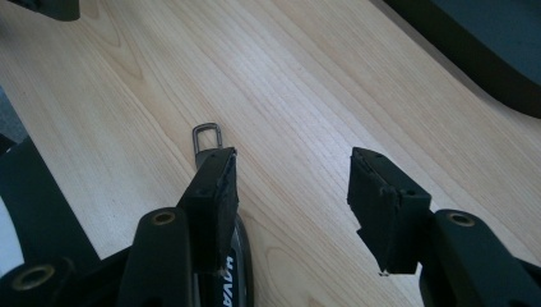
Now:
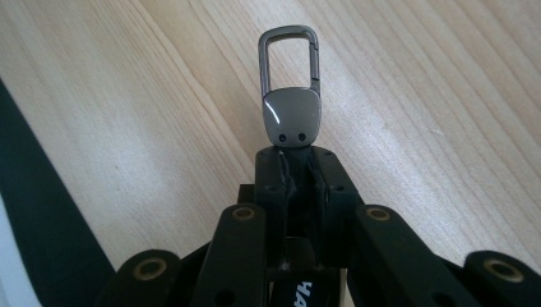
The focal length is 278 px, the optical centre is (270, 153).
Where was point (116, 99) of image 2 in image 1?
[114, 154]
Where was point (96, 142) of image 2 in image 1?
[99, 184]
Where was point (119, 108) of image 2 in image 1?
[116, 160]
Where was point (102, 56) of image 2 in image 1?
[106, 127]
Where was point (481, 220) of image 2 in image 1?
hidden
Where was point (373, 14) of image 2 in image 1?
[281, 88]
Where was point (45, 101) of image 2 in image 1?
[65, 159]
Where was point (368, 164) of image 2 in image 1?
[285, 183]
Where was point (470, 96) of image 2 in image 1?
[347, 133]
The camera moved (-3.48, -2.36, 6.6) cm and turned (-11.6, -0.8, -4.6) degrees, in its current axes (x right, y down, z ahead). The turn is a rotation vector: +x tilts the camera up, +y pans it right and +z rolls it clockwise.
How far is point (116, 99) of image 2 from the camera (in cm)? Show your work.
In image 1: (114, 154)
Lens distortion: small
With the camera's turn undone = (114, 154) rotated by (11.6, 0.8, 4.6) degrees = (118, 85)
Shift in y = 85 - 99 = -14 px
Pixels from centre = 85 - 153 = -68 px
Depth = (focal length × move down - pixels from centre × move ahead) / shift = (278 × (-2.36) - (-68) × 6.6) / (-14) = (-656.08 - (-448.8)) / (-14) = -207.28 / (-14) = 14.8 cm
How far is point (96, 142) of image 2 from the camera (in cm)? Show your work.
In image 1: (99, 184)
Lens distortion: small
With the camera's turn undone = (99, 184) rotated by (11.6, 0.8, 4.6) degrees = (104, 114)
Shift in y = 114 - 142 = -28 px
Pixels from centre = 114 - 153 = -39 px
Depth = (focal length × move down - pixels from centre × move ahead) / shift = (278 × (-2.36) - (-39) × 6.6) / (-28) = (-656.08 - (-257.4)) / (-28) = -398.68 / (-28) = 14.2 cm
